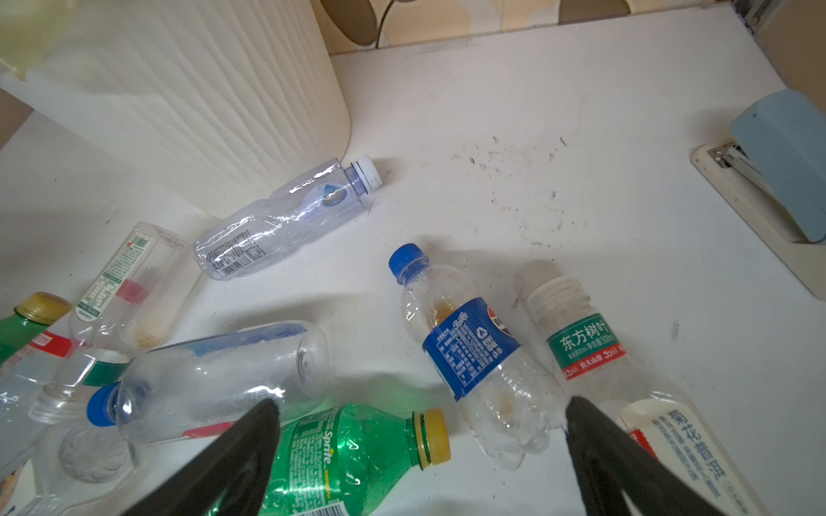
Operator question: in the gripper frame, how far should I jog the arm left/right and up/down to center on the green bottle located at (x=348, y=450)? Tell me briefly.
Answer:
Shift 4 centimetres left and 9 centimetres down.
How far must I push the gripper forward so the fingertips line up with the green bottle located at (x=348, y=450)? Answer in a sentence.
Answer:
Moving straight along its axis, the tool tip reaches the level of the green bottle located at (x=348, y=450) after 5 centimetres.
